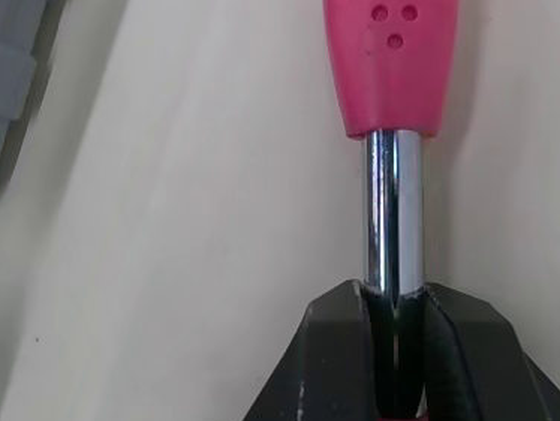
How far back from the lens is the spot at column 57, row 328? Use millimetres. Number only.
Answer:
120
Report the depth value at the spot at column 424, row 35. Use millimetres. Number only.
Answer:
92
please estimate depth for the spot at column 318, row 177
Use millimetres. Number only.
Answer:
103
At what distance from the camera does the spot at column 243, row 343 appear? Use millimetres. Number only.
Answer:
106
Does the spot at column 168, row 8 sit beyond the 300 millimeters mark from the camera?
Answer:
no
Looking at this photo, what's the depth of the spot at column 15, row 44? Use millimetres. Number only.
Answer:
117
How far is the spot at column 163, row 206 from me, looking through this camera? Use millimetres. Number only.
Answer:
114
